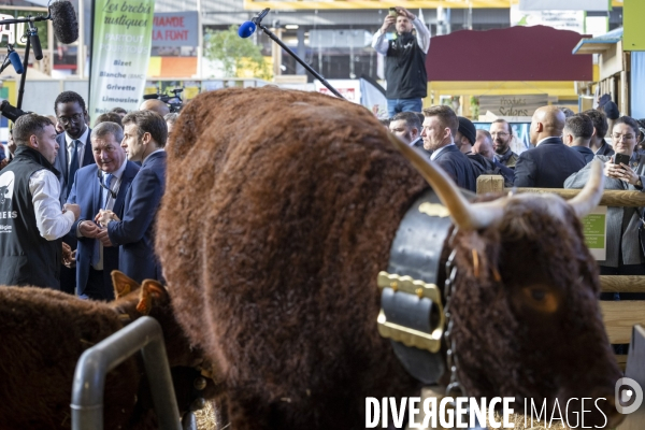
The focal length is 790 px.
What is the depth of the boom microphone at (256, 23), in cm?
545.3
